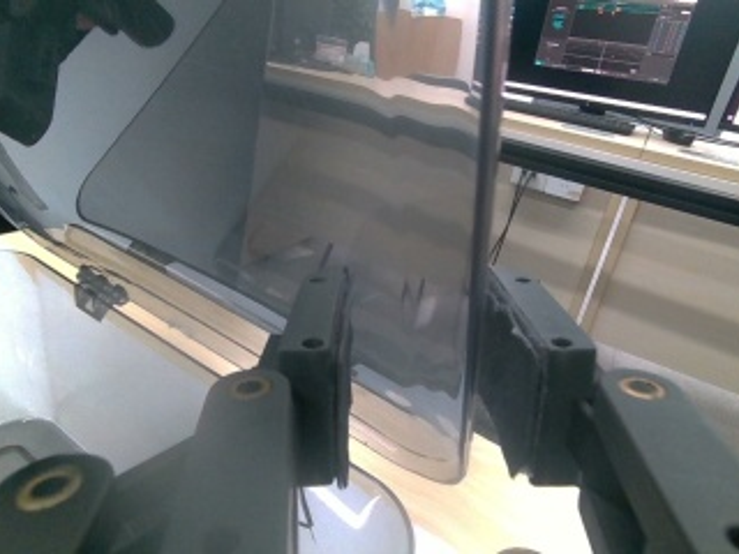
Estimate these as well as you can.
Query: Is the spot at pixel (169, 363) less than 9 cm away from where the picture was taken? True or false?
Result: false
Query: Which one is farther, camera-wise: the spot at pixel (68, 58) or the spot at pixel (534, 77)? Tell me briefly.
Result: That's the spot at pixel (534, 77).
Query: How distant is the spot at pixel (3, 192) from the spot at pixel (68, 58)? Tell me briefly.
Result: I'd say 7.7 cm.
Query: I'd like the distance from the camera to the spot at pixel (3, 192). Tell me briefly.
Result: The camera is 20.4 cm from the spot at pixel (3, 192).
